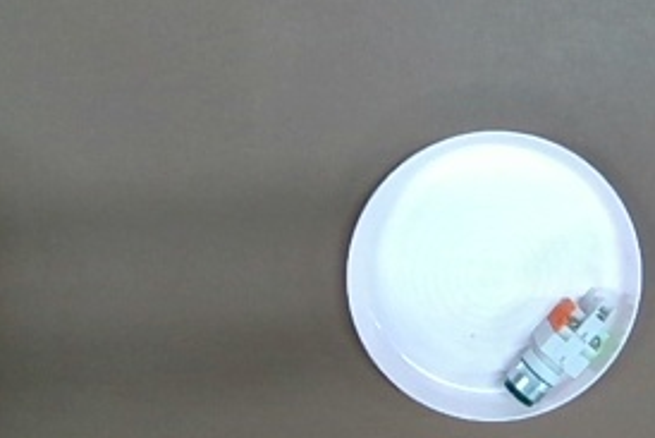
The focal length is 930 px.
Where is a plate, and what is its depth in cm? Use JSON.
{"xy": [464, 259], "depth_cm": 59.0}
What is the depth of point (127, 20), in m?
0.576
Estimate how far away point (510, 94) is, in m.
0.582
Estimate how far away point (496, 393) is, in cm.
59.8
